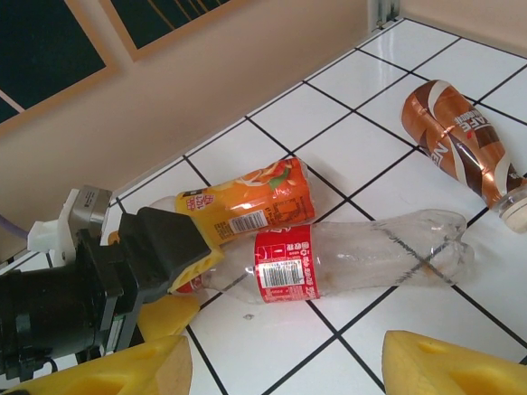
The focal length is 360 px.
Would the brown bottle at (445, 124) appear on the right or left if this photo were shown unmirrored?
Answer: right
To centre the brown bottle at (445, 124) in the shot, which way should the camera pan, left or right?
Answer: right
